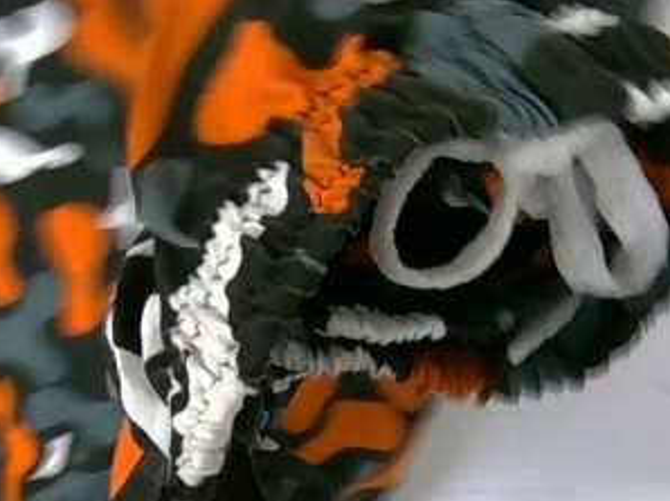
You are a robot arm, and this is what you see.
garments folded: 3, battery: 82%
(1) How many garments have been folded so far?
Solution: 3 garments
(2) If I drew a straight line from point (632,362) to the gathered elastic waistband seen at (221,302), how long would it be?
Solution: About 20.9 cm apart.
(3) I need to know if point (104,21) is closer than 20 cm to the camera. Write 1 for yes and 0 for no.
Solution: 0
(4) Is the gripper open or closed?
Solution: Can't tell; it isn't in view.
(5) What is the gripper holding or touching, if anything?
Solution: Can't tell; no gripper is visible.
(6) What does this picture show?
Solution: A close-up of a dark garment with an orange, white and grey camouflage-like pattern, a gathered elastic waistband and a pale drawstring tied in a bow.
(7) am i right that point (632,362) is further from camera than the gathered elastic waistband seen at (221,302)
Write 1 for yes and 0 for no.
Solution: 1
